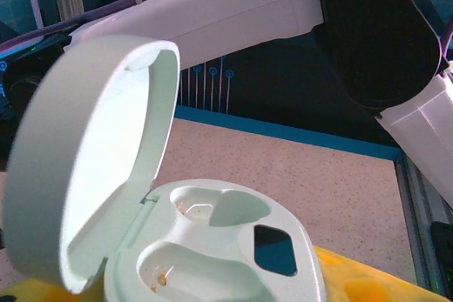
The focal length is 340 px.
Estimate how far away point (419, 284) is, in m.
0.41
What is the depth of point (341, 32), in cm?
21.3
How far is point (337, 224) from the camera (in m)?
0.49
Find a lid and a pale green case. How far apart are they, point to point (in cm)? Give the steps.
Lid: at (91, 184), depth ≈ 7.0 cm
Pale green case: at (221, 297), depth ≈ 5.8 cm
Gap in the image plane ≈ 3.2 cm
Depth gap = 7.0 - 5.8 = 1.2 cm
Straight-line distance = sqrt(gap in the image plane^2 + depth gap^2) = sqrt(3.2^2 + 1.2^2) = 3.4 cm
